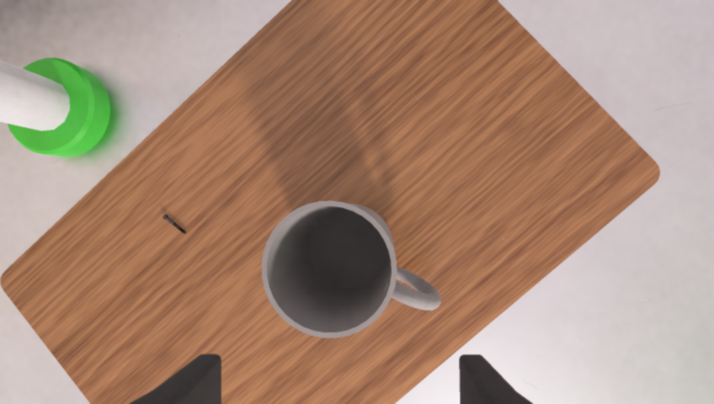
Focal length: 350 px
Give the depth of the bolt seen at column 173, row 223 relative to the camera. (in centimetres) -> 32.3 cm
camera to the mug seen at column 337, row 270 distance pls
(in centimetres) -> 30.9 cm
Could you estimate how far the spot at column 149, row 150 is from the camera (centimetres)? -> 33.1 cm
